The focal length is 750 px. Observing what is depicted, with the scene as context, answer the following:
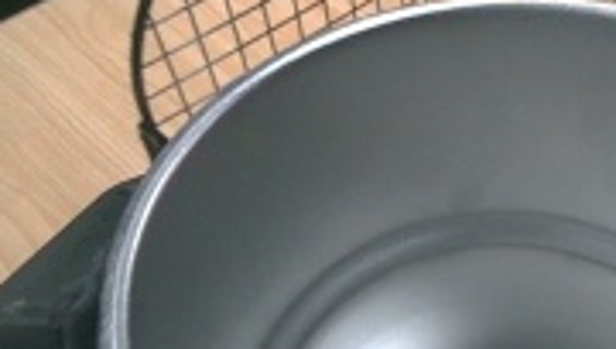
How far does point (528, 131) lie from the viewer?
0.295 feet

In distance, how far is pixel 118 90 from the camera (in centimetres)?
42.5

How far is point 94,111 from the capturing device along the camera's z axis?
16.47 inches

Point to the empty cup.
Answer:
(562, 268)

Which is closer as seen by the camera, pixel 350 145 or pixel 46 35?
pixel 350 145

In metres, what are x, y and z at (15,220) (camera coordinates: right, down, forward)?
(-0.134, 0.021, 0.374)

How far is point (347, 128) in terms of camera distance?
0.287ft

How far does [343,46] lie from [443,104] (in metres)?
0.01

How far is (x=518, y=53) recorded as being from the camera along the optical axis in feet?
0.28

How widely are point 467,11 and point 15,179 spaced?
349 mm

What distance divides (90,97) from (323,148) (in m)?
0.36

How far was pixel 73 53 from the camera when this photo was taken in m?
0.46

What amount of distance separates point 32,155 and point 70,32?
0.10m

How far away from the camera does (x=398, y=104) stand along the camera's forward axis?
0.09 metres

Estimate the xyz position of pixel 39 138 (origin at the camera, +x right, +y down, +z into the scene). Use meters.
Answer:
(-0.135, -0.019, 0.410)

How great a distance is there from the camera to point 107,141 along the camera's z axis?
0.40m

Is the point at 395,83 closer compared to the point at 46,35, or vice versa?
the point at 395,83
